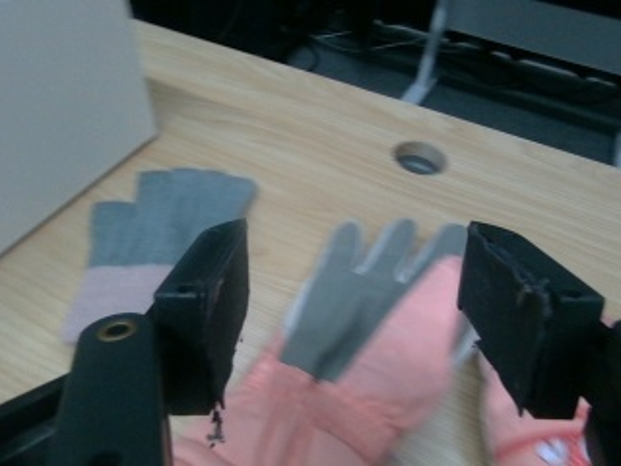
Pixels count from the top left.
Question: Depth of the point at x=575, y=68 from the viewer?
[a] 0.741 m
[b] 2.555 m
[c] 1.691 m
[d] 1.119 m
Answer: [c]

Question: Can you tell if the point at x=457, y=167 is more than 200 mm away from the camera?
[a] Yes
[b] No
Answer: [a]

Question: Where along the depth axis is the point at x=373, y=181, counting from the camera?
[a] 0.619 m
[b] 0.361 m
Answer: [b]

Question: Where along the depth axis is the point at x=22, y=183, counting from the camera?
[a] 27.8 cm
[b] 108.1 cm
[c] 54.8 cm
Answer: [a]

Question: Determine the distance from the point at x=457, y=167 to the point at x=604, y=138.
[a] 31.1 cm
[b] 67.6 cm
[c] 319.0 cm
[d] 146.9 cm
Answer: [d]

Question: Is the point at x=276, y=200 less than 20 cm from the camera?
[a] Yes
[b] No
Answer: [b]

